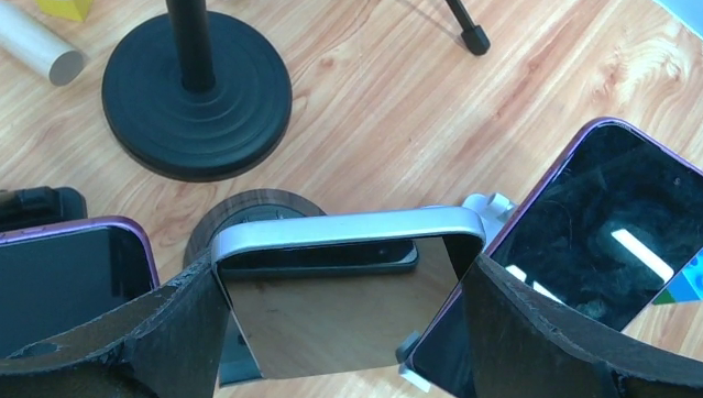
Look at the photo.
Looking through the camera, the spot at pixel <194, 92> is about 279 mm away.
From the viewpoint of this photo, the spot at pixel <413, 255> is 126 mm away.
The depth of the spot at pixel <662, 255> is 197 mm.
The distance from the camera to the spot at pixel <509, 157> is 335 mm.
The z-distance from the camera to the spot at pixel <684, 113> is 382 mm.
